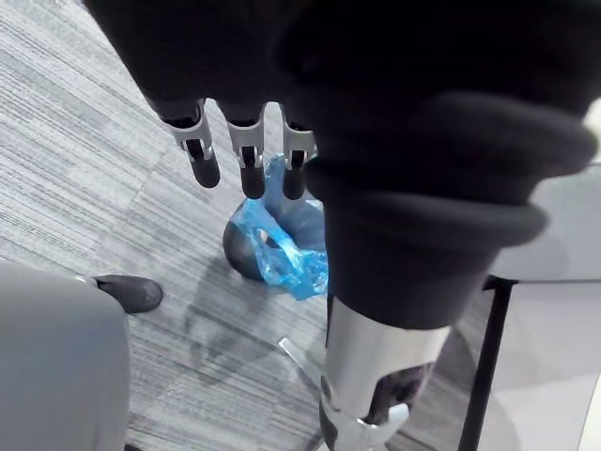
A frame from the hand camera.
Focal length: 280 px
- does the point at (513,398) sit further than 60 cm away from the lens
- yes
